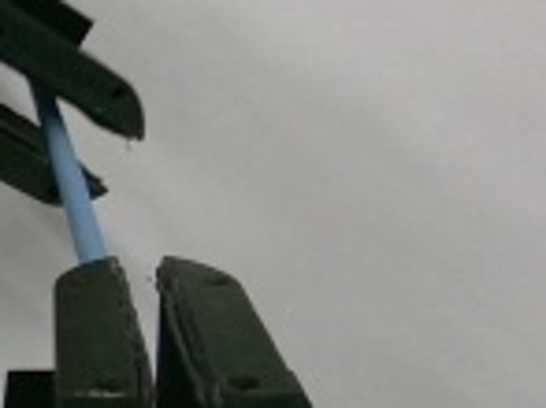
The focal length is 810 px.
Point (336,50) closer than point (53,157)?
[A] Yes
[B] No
[B] No

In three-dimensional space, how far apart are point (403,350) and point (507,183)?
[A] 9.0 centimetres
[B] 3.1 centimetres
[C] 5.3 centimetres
[C] 5.3 centimetres

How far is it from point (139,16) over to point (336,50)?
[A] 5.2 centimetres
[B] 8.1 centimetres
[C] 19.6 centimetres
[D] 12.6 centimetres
[A] 5.2 centimetres

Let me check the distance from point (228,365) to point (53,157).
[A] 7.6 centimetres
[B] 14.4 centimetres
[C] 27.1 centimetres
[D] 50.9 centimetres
[A] 7.6 centimetres

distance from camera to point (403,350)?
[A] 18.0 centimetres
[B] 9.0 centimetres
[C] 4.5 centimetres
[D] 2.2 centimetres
[A] 18.0 centimetres

